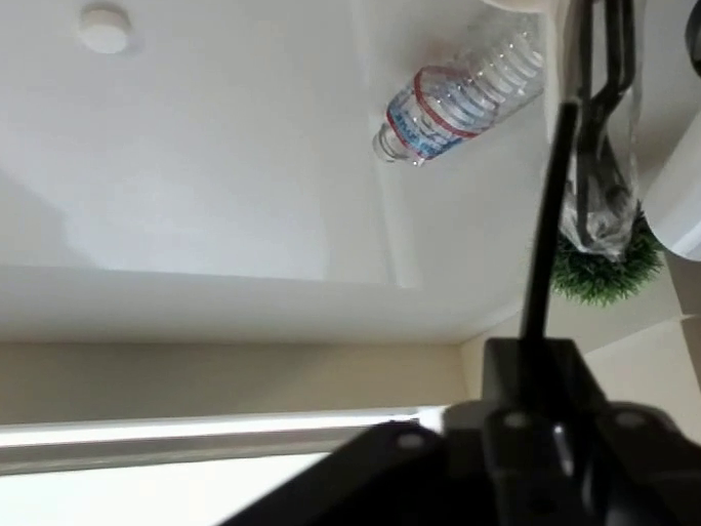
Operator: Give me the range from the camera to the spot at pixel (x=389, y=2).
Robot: 46.7 cm
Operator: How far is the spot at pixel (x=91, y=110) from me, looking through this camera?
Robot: 52.9 cm
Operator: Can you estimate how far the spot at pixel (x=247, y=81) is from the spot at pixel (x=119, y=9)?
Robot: 9.6 cm
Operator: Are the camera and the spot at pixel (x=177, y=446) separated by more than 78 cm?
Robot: yes
